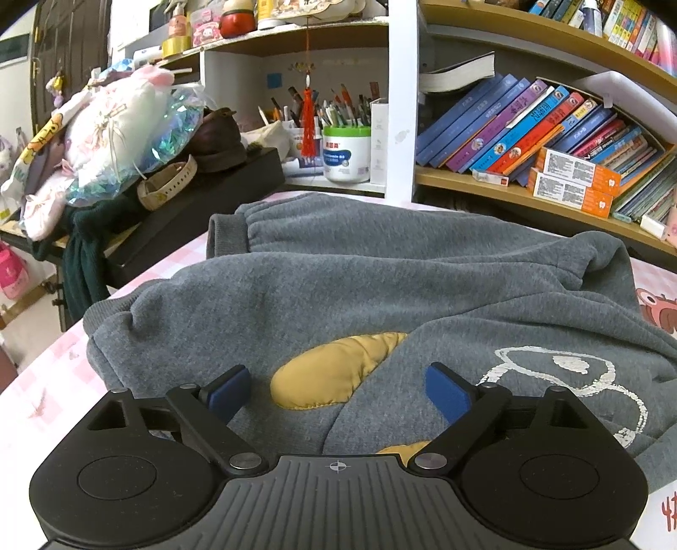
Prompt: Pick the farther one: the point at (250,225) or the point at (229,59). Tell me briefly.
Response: The point at (229,59).

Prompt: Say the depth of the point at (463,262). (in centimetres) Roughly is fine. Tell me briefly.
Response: It's 20cm away.

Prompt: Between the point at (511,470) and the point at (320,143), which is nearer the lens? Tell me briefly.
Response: Looks like the point at (511,470).

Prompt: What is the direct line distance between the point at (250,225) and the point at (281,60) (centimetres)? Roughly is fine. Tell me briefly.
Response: That's roughly 68cm.

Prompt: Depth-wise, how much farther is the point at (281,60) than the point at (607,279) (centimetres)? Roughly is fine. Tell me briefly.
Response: About 47cm.

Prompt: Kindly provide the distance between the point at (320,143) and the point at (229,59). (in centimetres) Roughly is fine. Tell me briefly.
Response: They're about 34cm apart.

